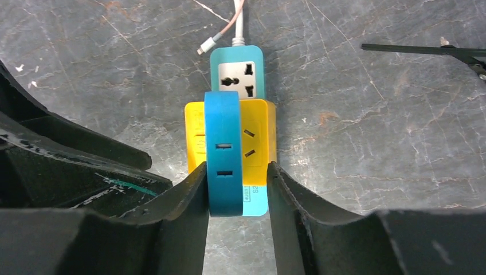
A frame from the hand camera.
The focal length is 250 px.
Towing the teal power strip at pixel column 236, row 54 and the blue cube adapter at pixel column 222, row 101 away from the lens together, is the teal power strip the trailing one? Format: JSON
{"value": "no"}
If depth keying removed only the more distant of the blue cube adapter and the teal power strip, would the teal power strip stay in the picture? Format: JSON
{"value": "no"}
